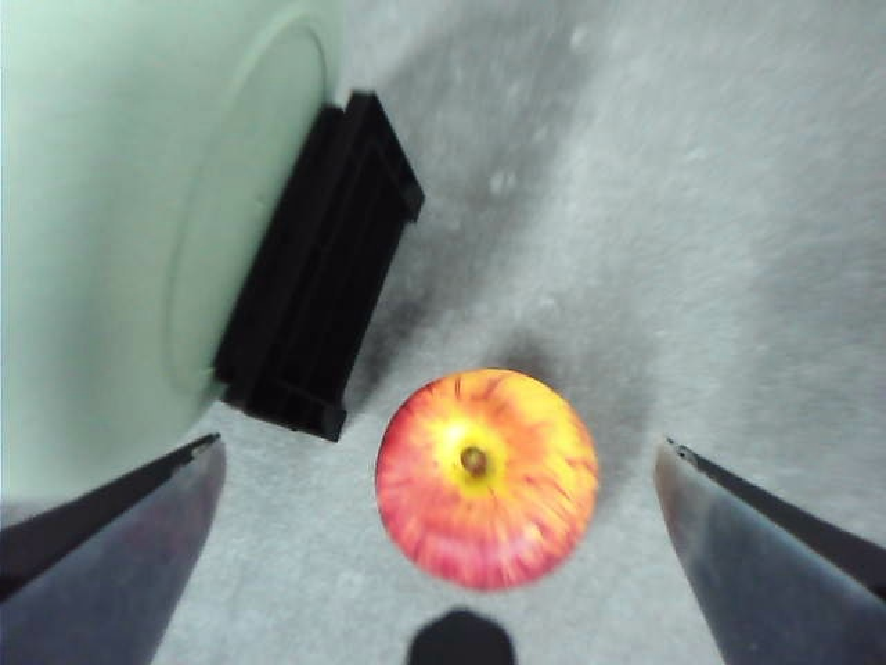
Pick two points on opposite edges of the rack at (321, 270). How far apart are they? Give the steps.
Real span ≈ 11.9 cm
Edges: (268, 420), (381, 106)
Apparent span = √((381 - 268)² + (420 - 106)²) = 334 px
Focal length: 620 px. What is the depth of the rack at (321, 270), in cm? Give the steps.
Depth = focal length · real span / apparent span = 620 · 11.9 / 334 = 22.1 cm
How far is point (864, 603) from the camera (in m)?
0.08
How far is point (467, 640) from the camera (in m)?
0.23
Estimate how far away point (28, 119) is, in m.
0.10
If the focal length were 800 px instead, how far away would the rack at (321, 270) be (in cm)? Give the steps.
Depth = focal length · real span / apparent span = 800 · 11.9 / 334 = 28.5 cm
